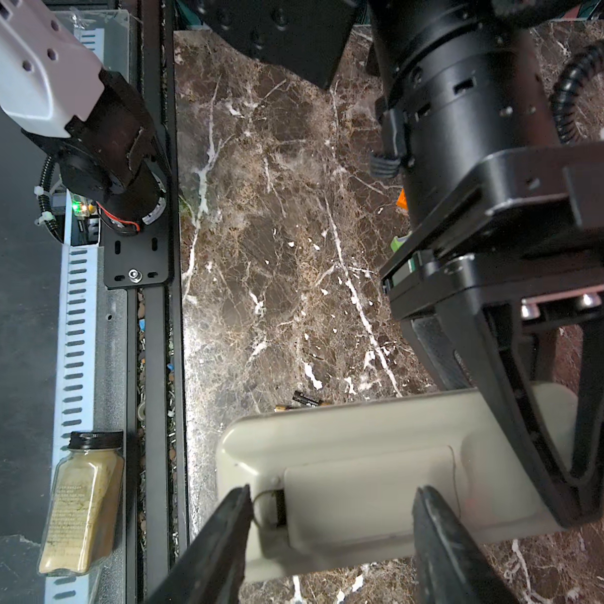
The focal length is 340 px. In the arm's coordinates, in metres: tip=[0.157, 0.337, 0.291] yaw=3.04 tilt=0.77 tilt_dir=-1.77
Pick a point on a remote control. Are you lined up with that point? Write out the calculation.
Remote control: pixel (373, 454)
Where the gripper would land if lowered vertically: (322, 499)
Offset right in the picture: about 0.016 m
Offset up in the picture: about 0.012 m
Picture right, in the arm's axes = (cos(yaw), sin(yaw)) = (cos(3.04), sin(3.04)) = (-0.995, 0.101)
Picture up, in the arm's axes = (-sin(yaw), cos(yaw)) = (-0.101, -0.995)
Move = offset right * picture right + offset up * picture up = 0.016 * (-0.995, 0.101) + 0.012 * (-0.101, -0.995) = (-0.017, -0.010) m
Goal = tip + move = (0.157, 0.337) + (-0.017, -0.010) = (0.140, 0.327) m
Length of the move = sqrt((-0.017)^2 + (-0.010)^2) = 0.01972 m
Lined up (within 0.02 m)? 0.01972 < 0.02, so yes
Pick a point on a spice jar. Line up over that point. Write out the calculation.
Spice jar: pixel (83, 502)
Where the gripper would land if lowered vertically: (322, 499)
Offset right in the picture: about -0.187 m
Offset up in the picture: about -0.038 m
Picture right, in the arm's axes = (cos(yaw), sin(yaw)) = (cos(3.04), sin(3.04)) = (-0.995, 0.101)
Picture up, in the arm's axes = (-sin(yaw), cos(yaw)) = (-0.101, -0.995)
Move = offset right * picture right + offset up * picture up = -0.187 * (-0.995, 0.101) + (-0.038) * (-0.101, -0.995) = (0.190, 0.019) m
Goal = tip + move = (0.157, 0.337) + (0.190, 0.019) = (0.347, 0.356) m
Length of the move = sqrt(0.190^2 + 0.019^2) = 0.191 m
Already lined up (within 0.02 m)? 0.191 >= 0.02, so no
